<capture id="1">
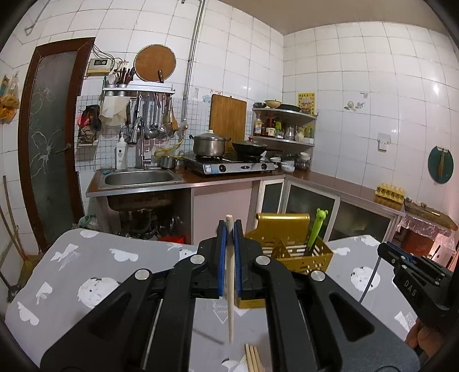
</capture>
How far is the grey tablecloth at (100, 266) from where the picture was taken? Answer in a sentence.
I'd say 28.8 cm.
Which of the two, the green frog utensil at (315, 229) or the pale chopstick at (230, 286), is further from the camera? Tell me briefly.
Probably the green frog utensil.
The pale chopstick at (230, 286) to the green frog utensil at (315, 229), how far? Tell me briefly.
Best guess: 25.6 cm.
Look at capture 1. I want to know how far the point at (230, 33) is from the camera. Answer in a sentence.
It's 145.0 cm away.
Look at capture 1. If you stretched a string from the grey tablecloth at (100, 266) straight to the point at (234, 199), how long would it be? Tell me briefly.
roughly 111.4 cm
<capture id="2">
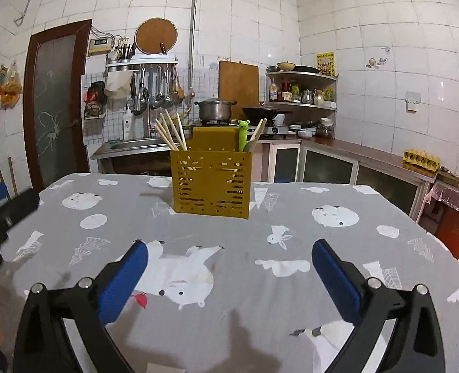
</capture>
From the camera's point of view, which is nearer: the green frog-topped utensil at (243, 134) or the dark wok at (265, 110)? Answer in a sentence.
The green frog-topped utensil is in front.
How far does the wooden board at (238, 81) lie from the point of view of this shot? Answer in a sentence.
The depth is 173.2 cm.
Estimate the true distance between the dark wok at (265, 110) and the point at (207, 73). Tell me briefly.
Looks like 65.3 cm.
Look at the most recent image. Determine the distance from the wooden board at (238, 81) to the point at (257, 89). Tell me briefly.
Best guess: 22.8 cm.
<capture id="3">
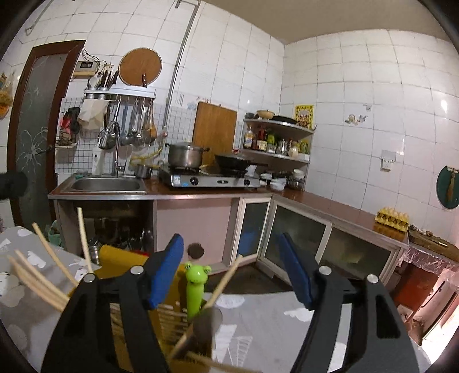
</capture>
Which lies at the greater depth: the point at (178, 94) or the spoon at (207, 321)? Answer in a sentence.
My answer is the point at (178, 94).
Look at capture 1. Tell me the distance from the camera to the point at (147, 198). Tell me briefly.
Around 96.6 cm.
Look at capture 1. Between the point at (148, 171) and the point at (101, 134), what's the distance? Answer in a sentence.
It's about 51.8 cm.
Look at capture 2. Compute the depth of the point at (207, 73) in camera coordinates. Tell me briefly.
159.6 cm from the camera.
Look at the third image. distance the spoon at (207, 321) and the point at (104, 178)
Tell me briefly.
Around 125.5 cm, point to point.
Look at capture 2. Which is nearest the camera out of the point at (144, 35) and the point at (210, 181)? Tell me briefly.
The point at (210, 181), I think.
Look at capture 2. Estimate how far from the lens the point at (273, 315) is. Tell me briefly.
18.5 cm, roughly.
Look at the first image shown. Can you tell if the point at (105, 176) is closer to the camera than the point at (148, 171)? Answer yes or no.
Yes
